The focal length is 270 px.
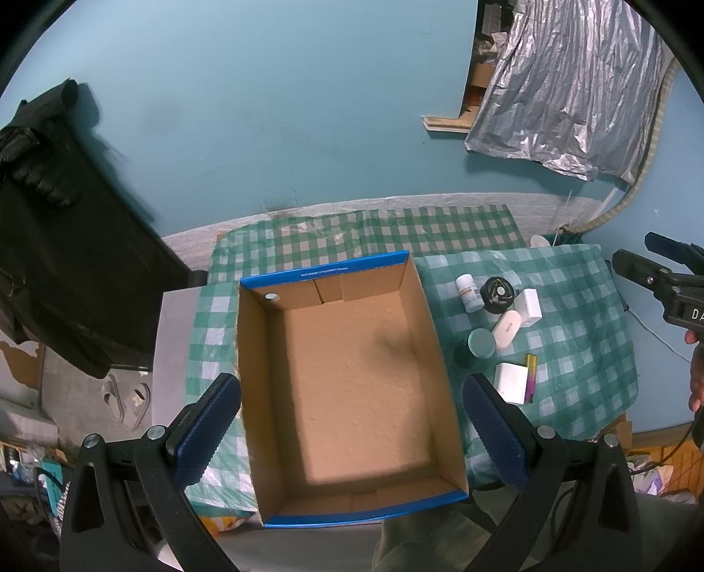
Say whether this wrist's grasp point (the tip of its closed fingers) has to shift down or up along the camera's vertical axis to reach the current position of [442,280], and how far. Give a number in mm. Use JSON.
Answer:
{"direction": "up", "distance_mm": 62}

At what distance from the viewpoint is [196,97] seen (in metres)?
0.459

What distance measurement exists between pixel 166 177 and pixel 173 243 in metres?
0.365

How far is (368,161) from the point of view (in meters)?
0.754

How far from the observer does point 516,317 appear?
378 millimetres

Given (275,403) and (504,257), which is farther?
(504,257)

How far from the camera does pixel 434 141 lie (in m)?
0.692

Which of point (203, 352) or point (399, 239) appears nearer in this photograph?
point (203, 352)

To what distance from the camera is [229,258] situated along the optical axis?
89.8cm

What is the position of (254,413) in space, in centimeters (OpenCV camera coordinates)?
(-11.5, 14.2, 28.9)

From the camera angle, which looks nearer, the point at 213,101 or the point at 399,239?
the point at 213,101

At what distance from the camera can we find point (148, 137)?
51.2 cm

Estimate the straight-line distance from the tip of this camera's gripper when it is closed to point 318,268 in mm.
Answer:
221

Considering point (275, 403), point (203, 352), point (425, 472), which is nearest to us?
point (425, 472)

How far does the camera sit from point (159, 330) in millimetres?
426

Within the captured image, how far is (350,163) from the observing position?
29.82 inches

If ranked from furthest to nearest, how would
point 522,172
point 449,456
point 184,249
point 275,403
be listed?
point 184,249
point 522,172
point 275,403
point 449,456

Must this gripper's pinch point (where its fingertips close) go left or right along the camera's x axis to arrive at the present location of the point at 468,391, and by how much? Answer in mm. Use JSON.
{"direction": "right", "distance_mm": 50}

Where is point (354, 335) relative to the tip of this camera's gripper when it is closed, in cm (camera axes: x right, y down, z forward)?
(0.7, 2.6, 27.8)

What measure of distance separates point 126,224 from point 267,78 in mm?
683

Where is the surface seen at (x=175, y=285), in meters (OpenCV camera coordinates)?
(-0.764, -0.046, 1.004)

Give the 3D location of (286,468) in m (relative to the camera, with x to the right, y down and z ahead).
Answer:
(-0.092, 0.249, 0.324)

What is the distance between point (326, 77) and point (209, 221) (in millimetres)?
668

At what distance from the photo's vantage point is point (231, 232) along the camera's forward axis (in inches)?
36.46

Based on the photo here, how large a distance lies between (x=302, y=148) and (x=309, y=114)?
0.381 feet

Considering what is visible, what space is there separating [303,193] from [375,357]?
26.09 inches

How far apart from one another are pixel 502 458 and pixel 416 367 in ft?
1.060
